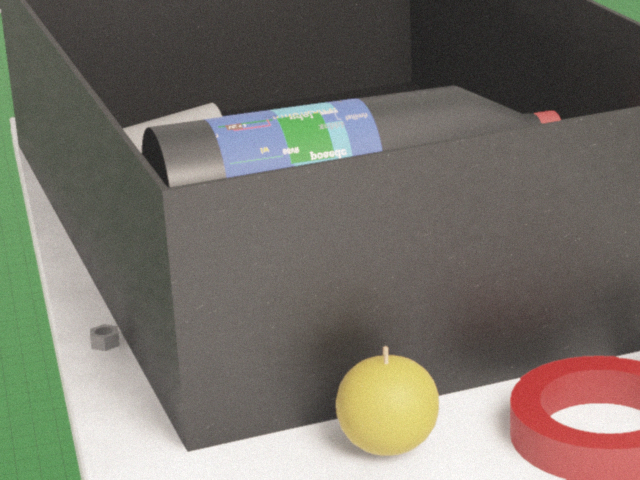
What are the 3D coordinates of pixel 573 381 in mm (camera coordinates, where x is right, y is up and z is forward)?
(156, -87, 976)

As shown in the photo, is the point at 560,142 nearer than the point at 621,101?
Yes

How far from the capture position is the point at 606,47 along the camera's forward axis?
3.918 ft

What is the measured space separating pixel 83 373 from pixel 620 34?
46.4 centimetres

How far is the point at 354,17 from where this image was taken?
154.2cm

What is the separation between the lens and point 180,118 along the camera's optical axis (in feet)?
4.264

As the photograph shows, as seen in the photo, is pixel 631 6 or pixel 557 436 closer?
pixel 557 436

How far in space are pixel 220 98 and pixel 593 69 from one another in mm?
433

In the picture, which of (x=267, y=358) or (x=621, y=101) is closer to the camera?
(x=267, y=358)

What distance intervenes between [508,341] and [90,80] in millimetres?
613

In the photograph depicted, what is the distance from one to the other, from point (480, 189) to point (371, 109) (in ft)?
0.635

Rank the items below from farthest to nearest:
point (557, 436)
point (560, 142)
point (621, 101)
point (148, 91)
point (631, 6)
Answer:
point (631, 6) > point (148, 91) > point (621, 101) > point (560, 142) > point (557, 436)

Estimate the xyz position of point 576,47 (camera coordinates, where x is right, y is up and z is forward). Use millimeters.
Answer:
(201, 151, 1240)

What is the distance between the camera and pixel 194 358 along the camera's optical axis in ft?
3.065

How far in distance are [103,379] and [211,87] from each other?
53.0 cm

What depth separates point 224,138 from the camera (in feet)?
3.585

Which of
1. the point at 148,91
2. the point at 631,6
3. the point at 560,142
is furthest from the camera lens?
the point at 631,6

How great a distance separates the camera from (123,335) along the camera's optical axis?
3.617ft

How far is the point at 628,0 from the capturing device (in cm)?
526.3

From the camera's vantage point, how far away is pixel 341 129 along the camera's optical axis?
1.114 metres

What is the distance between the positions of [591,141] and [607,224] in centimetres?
5.9

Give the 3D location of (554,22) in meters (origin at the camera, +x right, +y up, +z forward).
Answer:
(0.188, 0.174, 1.268)

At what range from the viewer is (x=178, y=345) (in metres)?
0.927
